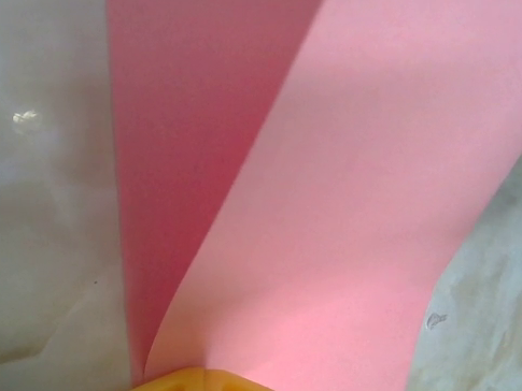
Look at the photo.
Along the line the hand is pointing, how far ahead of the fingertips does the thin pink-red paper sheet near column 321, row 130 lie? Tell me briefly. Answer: 0.024 metres in the pointing direction.
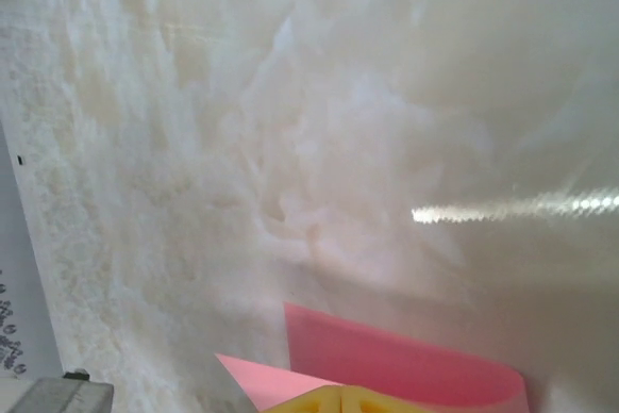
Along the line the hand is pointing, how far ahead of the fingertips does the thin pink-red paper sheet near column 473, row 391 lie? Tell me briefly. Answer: 0.011 metres in the pointing direction.
